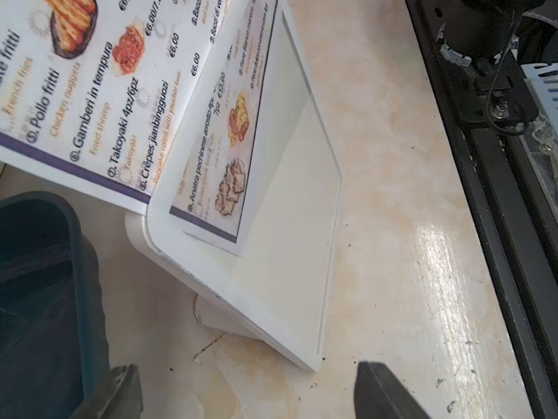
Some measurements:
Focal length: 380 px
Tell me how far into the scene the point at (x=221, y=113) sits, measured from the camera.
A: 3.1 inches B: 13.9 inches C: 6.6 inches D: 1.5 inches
C
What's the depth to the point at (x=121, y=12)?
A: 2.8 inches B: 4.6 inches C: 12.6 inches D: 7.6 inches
B
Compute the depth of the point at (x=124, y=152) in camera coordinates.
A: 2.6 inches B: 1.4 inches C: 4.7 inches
C
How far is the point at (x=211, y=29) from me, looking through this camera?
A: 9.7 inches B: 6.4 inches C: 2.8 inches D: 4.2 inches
B
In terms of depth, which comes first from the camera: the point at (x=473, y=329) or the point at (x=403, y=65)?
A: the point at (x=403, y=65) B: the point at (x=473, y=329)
B
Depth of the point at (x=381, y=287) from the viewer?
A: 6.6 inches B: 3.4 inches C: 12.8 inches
C
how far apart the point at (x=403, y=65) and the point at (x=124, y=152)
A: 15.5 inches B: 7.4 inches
A
